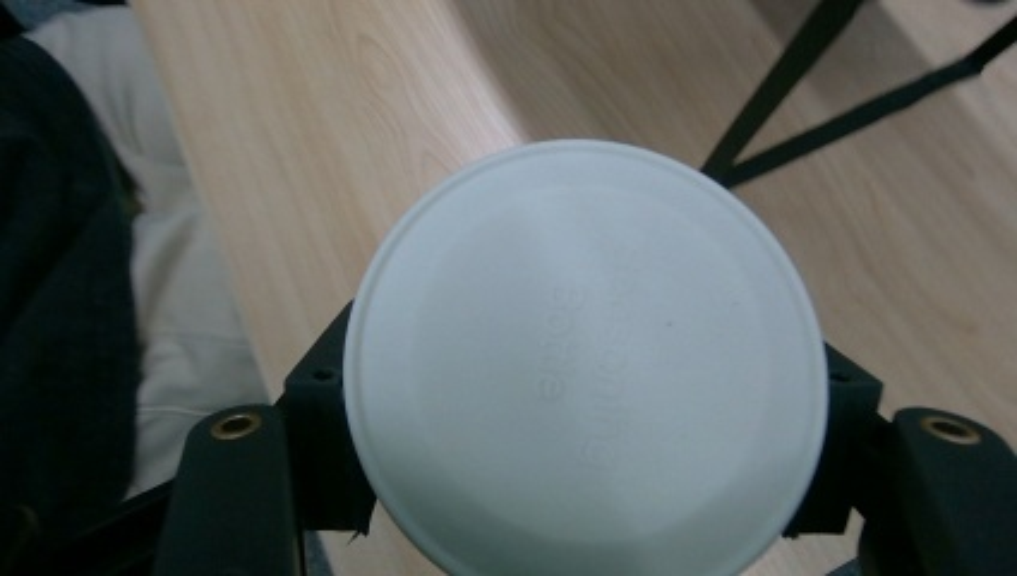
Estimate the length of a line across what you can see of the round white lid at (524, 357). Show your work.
Real size ≈ 6.9 cm
Opposite edges: (346, 357), (823, 357)
Apparent size = 823 - 346 = 477 px
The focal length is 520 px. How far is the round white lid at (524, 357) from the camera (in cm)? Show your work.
Depth = focal length · real size / apparent size = 520 · 6.9 / 477 = 7.5 cm
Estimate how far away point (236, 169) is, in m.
0.345
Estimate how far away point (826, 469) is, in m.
0.078
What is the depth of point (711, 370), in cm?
7.3
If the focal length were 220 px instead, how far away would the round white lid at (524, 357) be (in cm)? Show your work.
Depth = focal length · real size / apparent size = 220 · 6.9 / 477 = 3.2 cm
